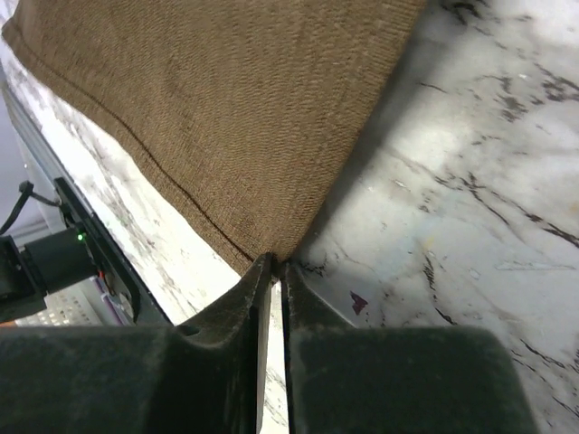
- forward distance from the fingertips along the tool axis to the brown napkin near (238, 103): 3.3 cm
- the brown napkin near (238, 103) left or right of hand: left
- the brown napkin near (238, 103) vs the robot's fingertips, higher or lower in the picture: higher
